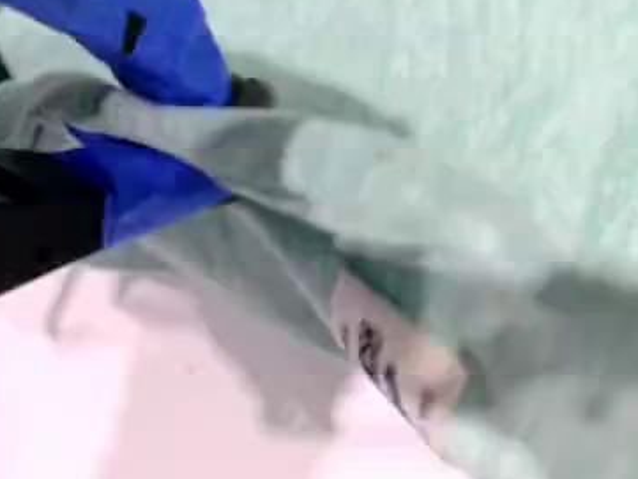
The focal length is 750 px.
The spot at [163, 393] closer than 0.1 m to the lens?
no
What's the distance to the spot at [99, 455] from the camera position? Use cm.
16.4 cm
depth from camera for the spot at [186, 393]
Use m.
0.147 m
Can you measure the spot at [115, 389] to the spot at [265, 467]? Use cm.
3.9 cm
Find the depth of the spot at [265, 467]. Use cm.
13.9 cm
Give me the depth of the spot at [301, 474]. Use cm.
13.5 cm
